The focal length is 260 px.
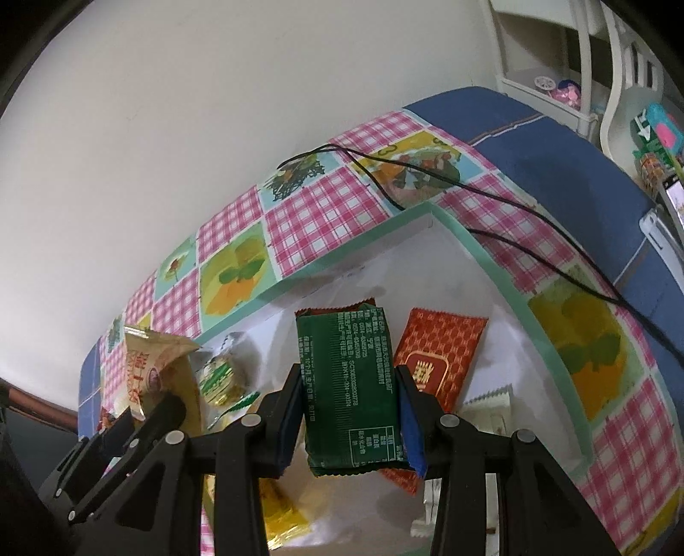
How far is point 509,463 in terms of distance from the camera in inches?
2.33

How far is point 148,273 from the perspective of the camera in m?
0.395

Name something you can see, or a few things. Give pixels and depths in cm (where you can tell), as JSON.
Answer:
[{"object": "green-wrapped sweet", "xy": [220, 377], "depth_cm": 20.9}, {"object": "black cable", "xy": [492, 197]}, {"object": "red packet", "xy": [436, 355], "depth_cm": 15.6}, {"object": "dark green snack packet", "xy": [349, 385], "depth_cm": 10.1}]

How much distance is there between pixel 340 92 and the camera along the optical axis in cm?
30.4

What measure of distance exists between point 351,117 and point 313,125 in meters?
0.061

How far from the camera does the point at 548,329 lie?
0.147 m

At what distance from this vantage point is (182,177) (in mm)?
318

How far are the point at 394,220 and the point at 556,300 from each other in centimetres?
14.5

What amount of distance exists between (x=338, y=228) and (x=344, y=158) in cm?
12.0

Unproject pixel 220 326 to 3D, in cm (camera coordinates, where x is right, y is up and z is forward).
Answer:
(-12.1, -2.5, 23.3)

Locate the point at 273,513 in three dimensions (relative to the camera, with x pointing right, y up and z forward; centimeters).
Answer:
(-5.1, -14.7, 13.3)

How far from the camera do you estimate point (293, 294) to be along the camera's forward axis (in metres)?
0.228

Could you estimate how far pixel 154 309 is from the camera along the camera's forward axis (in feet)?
1.109

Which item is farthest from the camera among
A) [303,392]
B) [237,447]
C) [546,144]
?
[546,144]

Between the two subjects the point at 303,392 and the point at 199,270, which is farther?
the point at 199,270

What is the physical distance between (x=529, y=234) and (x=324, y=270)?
0.181 metres

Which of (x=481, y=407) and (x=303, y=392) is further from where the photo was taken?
(x=481, y=407)

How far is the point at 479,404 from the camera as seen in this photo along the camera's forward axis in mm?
145
